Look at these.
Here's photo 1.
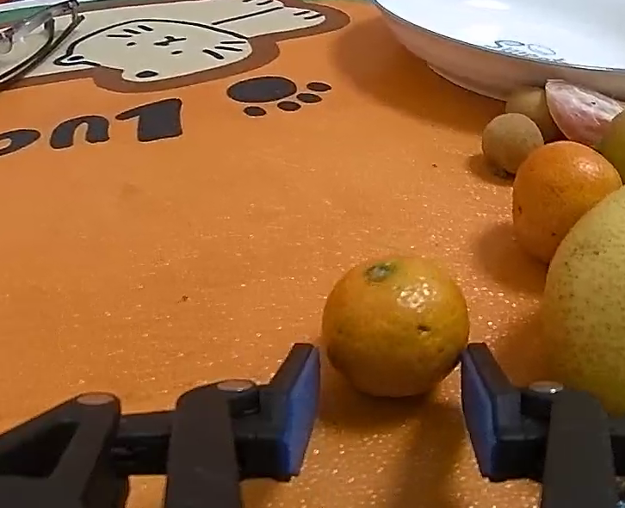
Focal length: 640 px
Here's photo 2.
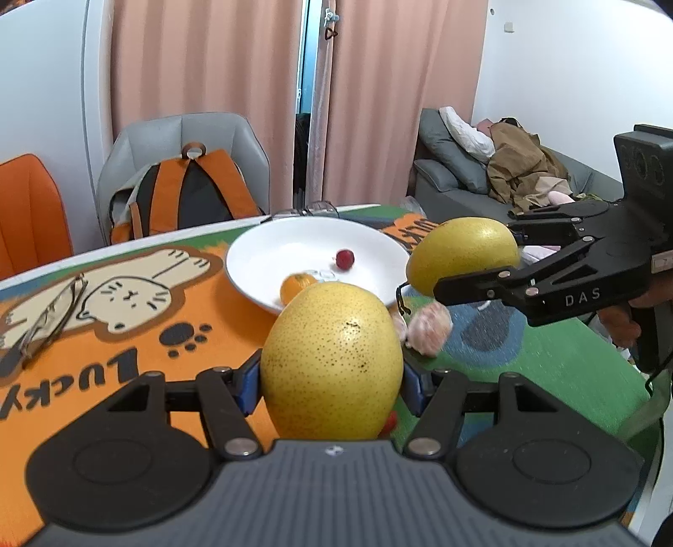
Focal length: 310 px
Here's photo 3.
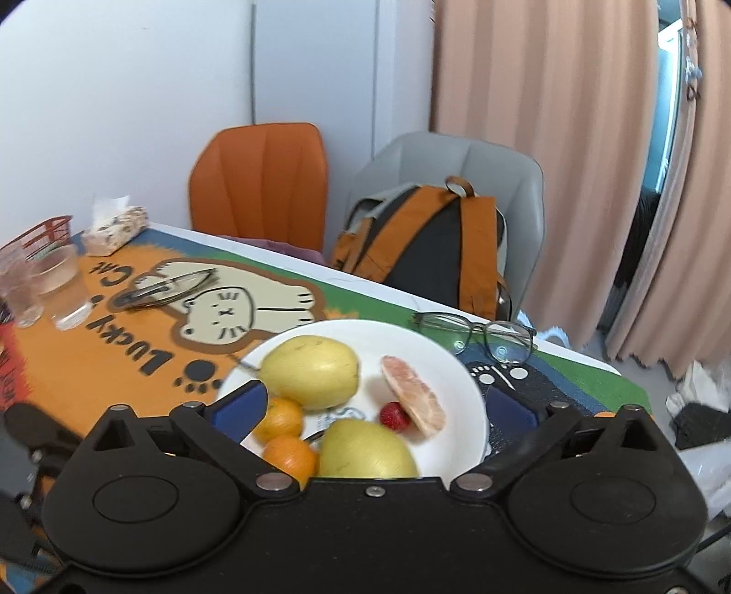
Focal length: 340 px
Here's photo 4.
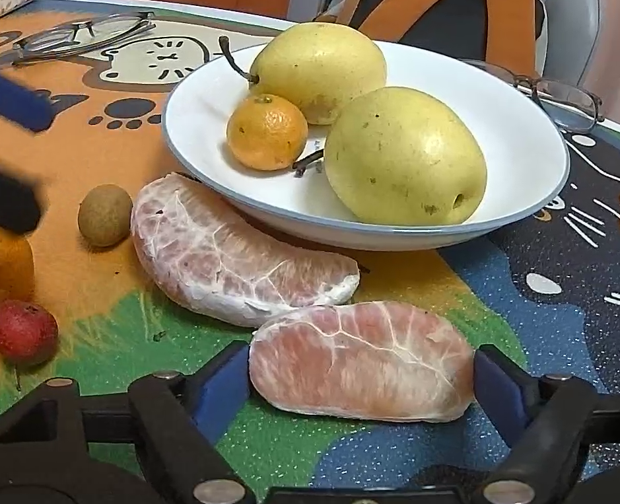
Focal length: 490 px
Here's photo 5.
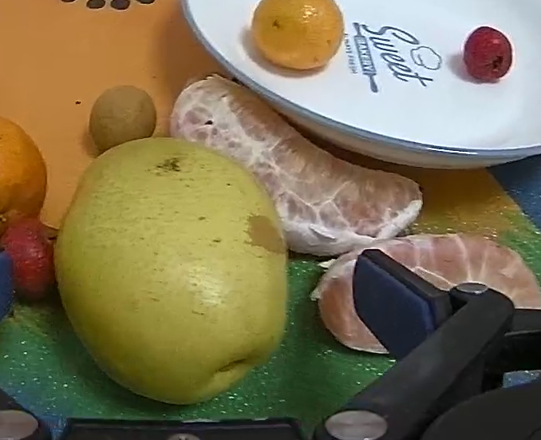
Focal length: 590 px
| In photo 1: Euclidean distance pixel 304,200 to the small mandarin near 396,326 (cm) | 11 |
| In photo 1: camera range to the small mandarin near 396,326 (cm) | 15 |
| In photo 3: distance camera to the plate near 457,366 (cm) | 28 |
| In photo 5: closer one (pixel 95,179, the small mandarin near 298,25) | pixel 95,179 |
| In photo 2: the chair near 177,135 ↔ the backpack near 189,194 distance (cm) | 24 |
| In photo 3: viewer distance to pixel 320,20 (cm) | 79 |
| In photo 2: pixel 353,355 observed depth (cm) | 11 |
